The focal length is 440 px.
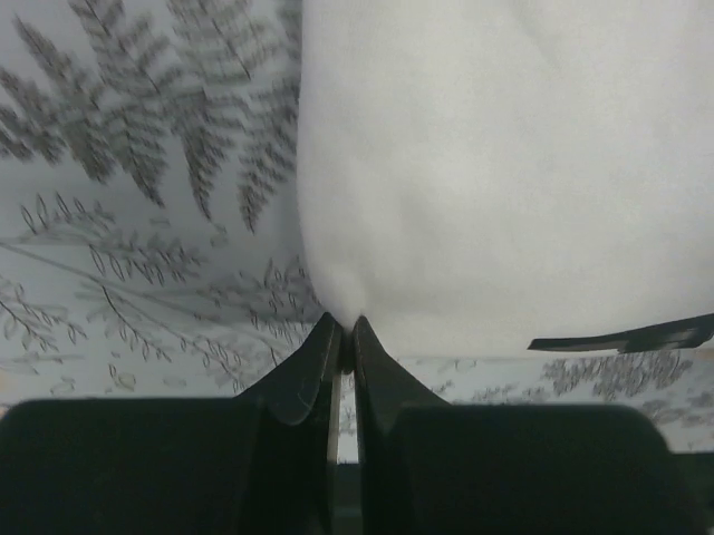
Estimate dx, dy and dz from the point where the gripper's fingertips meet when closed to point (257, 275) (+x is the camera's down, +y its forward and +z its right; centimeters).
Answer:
(-1.7, -1.1, -2.7)

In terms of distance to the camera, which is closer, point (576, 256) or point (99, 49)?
point (99, 49)

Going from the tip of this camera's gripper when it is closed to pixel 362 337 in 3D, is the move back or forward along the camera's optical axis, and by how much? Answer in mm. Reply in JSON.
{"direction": "back", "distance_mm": 33}

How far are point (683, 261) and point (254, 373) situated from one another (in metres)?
0.16

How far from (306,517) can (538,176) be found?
0.11m

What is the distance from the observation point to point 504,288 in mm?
148

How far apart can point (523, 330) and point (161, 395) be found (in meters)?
0.14

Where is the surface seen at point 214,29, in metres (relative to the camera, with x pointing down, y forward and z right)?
(-0.053, 0.094, -0.029)

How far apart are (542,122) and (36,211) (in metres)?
0.14

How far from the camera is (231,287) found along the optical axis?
13.9 cm

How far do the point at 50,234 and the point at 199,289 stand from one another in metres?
0.04

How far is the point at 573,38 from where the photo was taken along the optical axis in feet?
0.34

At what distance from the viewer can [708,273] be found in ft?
0.51

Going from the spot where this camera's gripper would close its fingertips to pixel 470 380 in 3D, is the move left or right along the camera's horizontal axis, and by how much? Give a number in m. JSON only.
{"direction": "right", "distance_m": 0.054}

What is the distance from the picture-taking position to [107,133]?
0.10 m

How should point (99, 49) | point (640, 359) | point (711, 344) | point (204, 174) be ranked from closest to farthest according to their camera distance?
point (99, 49), point (204, 174), point (711, 344), point (640, 359)

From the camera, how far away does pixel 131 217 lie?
120 mm

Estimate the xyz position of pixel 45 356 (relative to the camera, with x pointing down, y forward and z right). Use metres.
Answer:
(0.029, 0.147, -0.103)

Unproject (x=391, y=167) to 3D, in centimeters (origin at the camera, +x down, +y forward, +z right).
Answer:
(-2.8, 11.8, 1.2)

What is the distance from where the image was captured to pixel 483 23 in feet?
0.32

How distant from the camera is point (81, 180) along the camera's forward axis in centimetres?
11.1

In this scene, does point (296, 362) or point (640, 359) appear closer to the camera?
point (296, 362)

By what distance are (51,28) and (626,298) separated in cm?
18.7

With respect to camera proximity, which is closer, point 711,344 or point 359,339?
point 359,339

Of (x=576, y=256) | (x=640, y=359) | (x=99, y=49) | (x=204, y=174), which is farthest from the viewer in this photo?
(x=640, y=359)

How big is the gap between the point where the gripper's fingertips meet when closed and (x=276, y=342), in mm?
27

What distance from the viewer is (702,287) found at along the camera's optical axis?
0.521 ft
